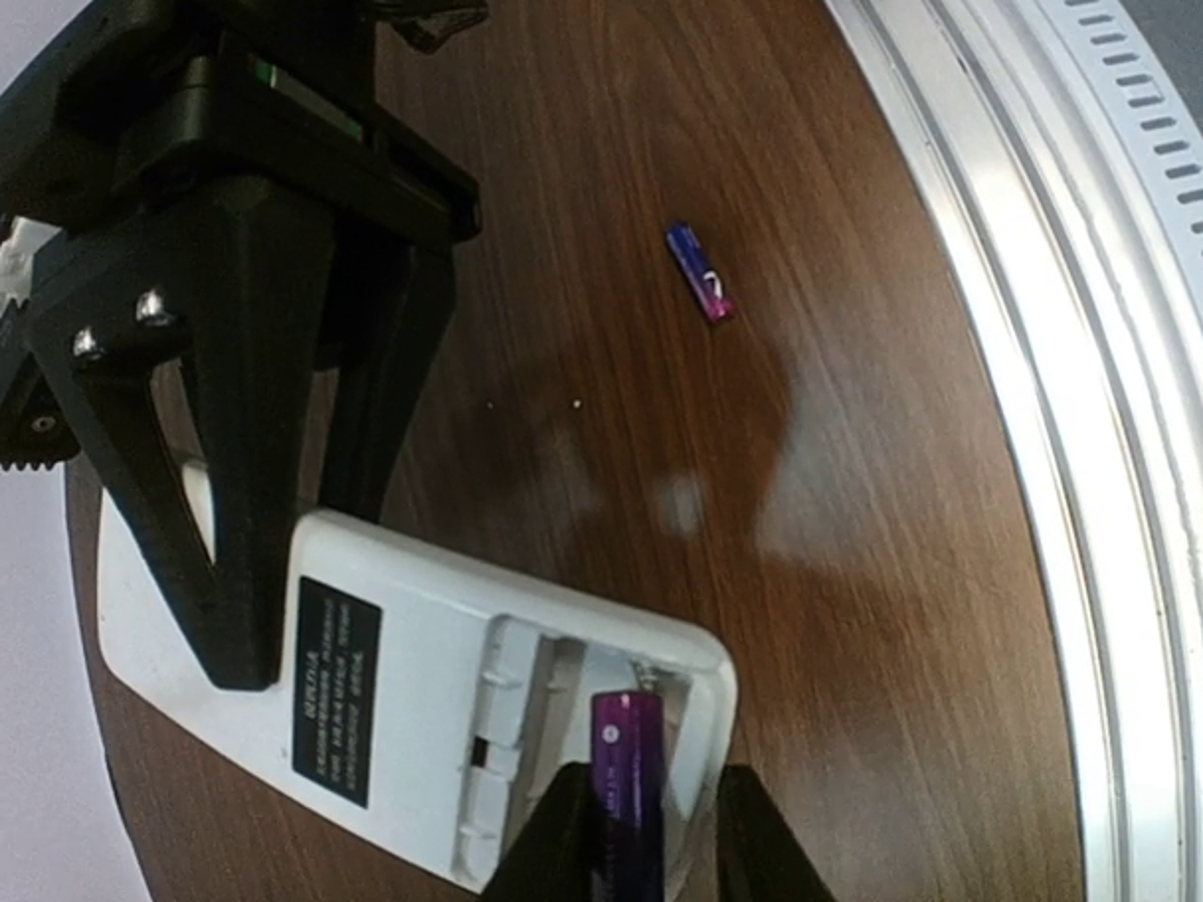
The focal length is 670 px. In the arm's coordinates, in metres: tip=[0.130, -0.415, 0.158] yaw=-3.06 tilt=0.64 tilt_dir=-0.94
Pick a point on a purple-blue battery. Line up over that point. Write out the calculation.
Purple-blue battery: at (626, 752)
Where the gripper would land: (658, 792)
Offset right in the image ~ -0.001 m
Offset up in the image ~ 0.010 m
Image right, in the arm's axes = (cos(yaw), sin(yaw)) = (cos(-3.06), sin(-3.06)) = (-0.997, -0.082)
Image up, in the arm's axes = (-sin(yaw), cos(yaw)) = (0.082, -0.997)
Move = offset right * image right + offset up * image up = -0.001 * (-0.997, -0.082) + 0.010 * (0.082, -0.997) = (0.002, -0.010) m
Target = tip + move = (0.130, -0.415) + (0.002, -0.010) = (0.132, -0.425) m
Length of the move = sqrt(0.002**2 + (-0.010)**2) = 0.010 m
Already lined up (within 0.02 m)? 0.010 < 0.02, so yes
